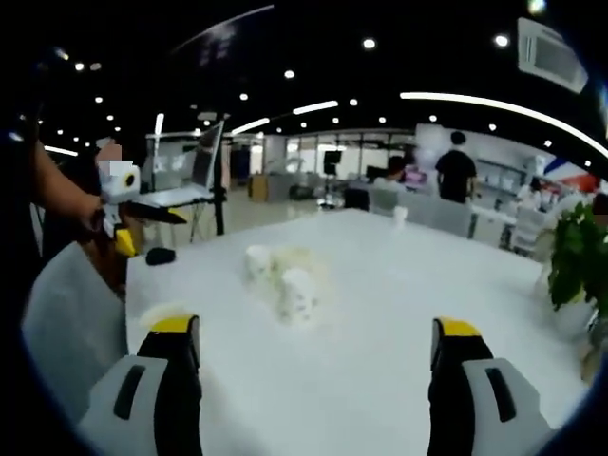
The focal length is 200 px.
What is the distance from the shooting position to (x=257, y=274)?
0.345m

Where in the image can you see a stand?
(219, 199)

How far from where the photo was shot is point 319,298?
0.304m

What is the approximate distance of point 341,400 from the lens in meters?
0.138

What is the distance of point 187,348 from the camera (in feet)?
0.217

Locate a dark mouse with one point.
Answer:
(161, 255)
